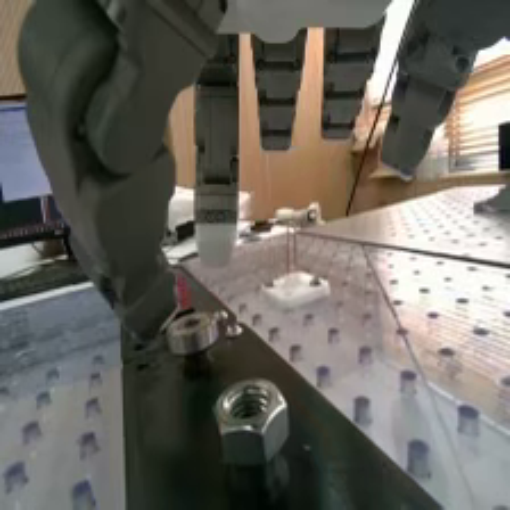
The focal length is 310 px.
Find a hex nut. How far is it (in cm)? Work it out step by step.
Location: (262, 429)
Endpoints: (220, 428), (287, 415)
Apparent size = √((287 − 220)² + (428 − 415)²) = 68 px
True size ≈ 1.8 cm
Distance = focal length × true size / apparent size = 310 × 1.8 / 68 = 8.2 cm
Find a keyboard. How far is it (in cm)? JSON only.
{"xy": [55, 274], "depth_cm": 81.4}
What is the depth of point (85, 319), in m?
0.263
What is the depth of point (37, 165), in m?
0.901
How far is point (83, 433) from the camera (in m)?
0.130
